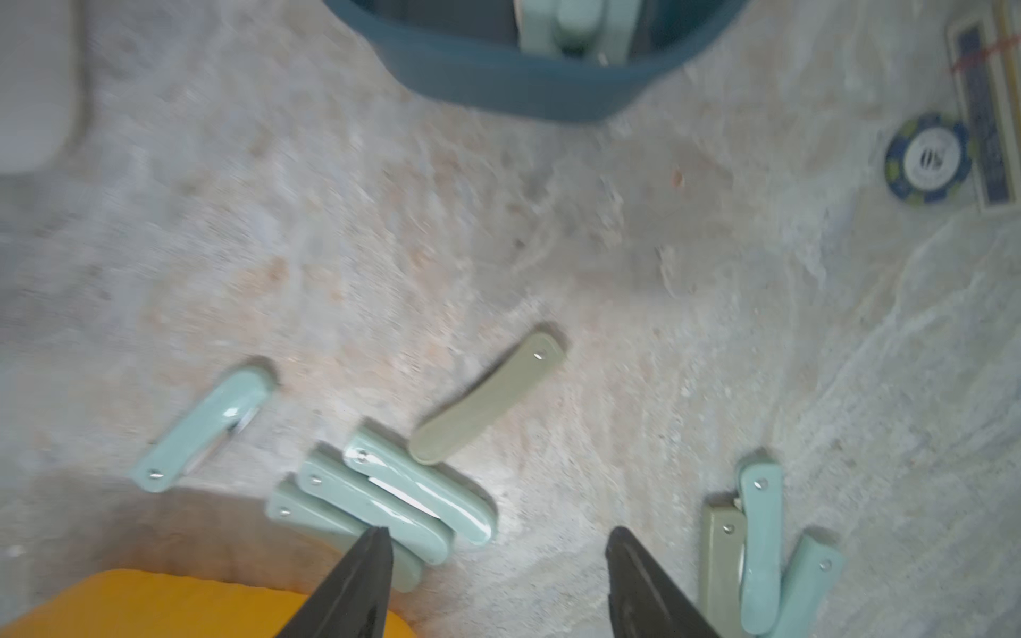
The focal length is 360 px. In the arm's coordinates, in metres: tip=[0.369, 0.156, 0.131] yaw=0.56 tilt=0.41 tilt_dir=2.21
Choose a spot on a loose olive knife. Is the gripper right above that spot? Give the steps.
Loose olive knife: at (488, 401)
Spot straight below the gripper: (505, 415)
Offset right in the image ≈ -0.010 m
Offset up in the image ≈ 0.007 m
Image right, in the arm's axes = (cos(yaw), sin(yaw)) = (cos(0.56), sin(0.56)) = (0.847, 0.531)
Image up, in the arm's axes = (-sin(yaw), cos(yaw)) = (-0.531, 0.847)
Move = offset right * image right + offset up * image up = -0.010 * (0.847, 0.531) + 0.007 * (-0.531, 0.847) = (-0.012, 0.001) m
New position = tip + move = (0.369, 0.156) + (-0.012, 0.001) = (0.357, 0.157) m
Length of the move = sqrt((-0.012)^2 + 0.001^2) = 0.012 m
Lined up (within 0.02 m)? 0.012 < 0.02, so yes
